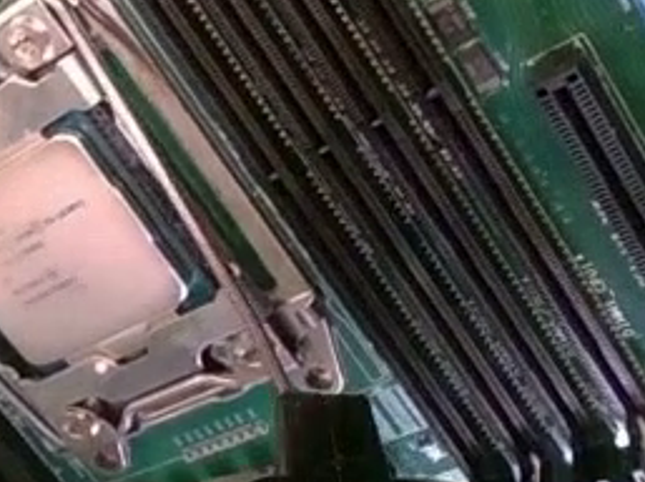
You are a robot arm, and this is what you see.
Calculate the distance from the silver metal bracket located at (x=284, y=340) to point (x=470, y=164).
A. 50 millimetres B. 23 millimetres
A.
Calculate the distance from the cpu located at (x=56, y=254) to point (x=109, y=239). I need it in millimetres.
12 millimetres
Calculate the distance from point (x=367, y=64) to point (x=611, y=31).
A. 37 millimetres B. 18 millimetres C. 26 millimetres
A.
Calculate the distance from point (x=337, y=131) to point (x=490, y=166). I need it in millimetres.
25 millimetres
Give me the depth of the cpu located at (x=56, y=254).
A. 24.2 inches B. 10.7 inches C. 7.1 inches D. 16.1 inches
C.
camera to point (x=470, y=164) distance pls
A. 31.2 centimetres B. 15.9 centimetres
B.
